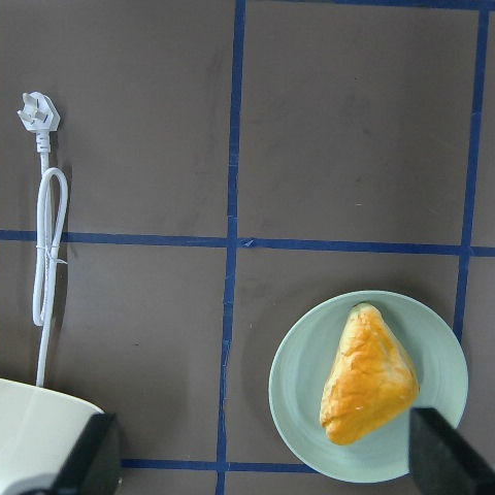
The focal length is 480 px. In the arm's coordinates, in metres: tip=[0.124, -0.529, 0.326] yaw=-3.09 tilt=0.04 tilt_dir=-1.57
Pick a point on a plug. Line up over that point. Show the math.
Plug: pixel (40, 119)
Going straight down, the gripper lands at: (237, 289)
Gap right in the image ≈ -0.186 m
Gap up in the image ≈ 0.169 m
Image right, in the arm's axes = (cos(yaw), sin(yaw)) = (cos(-3.09), sin(-3.09)) = (-0.999, -0.052)
Image up, in the arm's axes = (-sin(yaw), cos(yaw)) = (0.052, -0.999)
Move = gap right × image right + gap up × image up = -0.186 × (-0.999, -0.052) + 0.169 × (0.052, -0.999) = (0.195, -0.159) m
Goal = tip + move = (0.124, -0.529) + (0.195, -0.159) = (0.319, -0.688) m
Distance to move = √(0.195² + (-0.159)²) = 0.252 m
Already lined up (within 0.02 m)? 0.252 ≥ 0.02, so no
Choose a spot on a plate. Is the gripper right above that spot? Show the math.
Plate: pixel (377, 458)
Going straight down, the gripper lands at: (237, 289)
Gap right in the image ≈ 0.145 m
Gap up in the image ≈ -0.180 m
Image right, in the arm's axes = (cos(yaw), sin(yaw)) = (cos(-3.09), sin(-3.09)) = (-0.999, -0.052)
Image up, in the arm's axes = (-sin(yaw), cos(yaw)) = (0.052, -0.999)
Move = gap right × image right + gap up × image up = 0.145 × (-0.999, -0.052) + (-0.180) × (0.052, -0.999) = (-0.154, 0.172) m
Goal = tip + move = (0.124, -0.529) + (-0.154, 0.172) = (-0.030, -0.357) m
Distance to move = √((-0.154)² + 0.172²) = 0.231 m
Lined up (within 0.02 m)? 0.231 ≥ 0.02, so no
